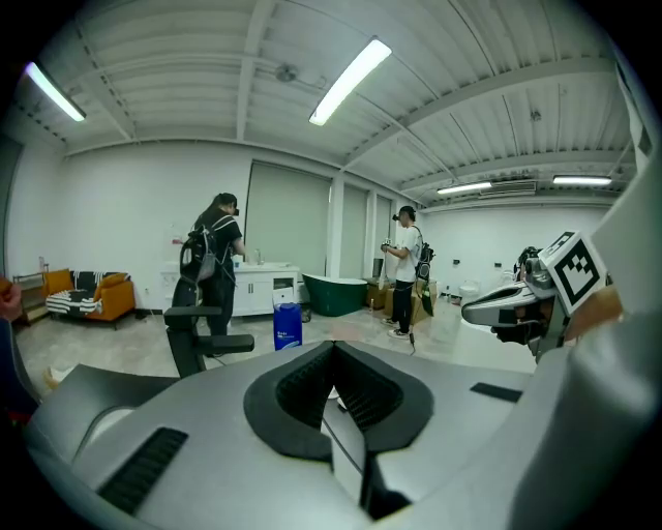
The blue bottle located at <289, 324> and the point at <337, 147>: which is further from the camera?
point at <337, 147>
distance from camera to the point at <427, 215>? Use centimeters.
439.5
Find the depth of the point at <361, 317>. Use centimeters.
249.7
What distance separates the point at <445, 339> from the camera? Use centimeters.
174.5
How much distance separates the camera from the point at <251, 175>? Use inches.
89.8
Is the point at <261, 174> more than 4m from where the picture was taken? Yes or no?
no
